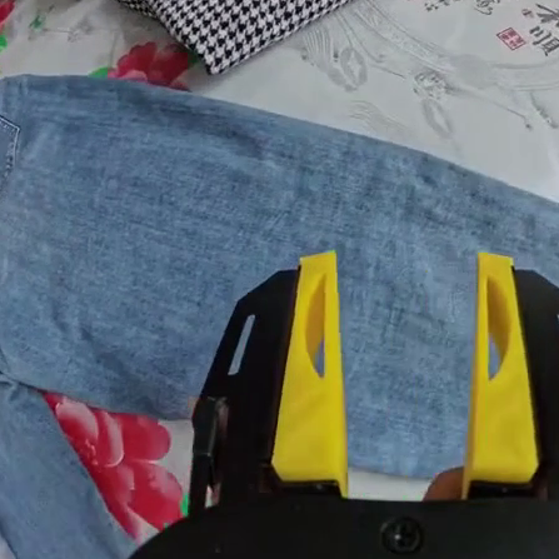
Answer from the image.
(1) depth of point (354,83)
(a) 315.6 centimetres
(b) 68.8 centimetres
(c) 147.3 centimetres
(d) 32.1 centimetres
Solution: d
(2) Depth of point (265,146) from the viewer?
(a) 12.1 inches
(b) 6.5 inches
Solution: a
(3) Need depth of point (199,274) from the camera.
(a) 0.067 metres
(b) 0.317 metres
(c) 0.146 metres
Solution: b
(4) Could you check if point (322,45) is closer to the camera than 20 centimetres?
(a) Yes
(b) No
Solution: b
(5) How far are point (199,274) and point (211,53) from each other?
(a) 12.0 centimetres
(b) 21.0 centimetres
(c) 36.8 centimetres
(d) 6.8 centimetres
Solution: b
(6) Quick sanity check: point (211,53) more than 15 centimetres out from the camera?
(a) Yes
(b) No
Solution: a
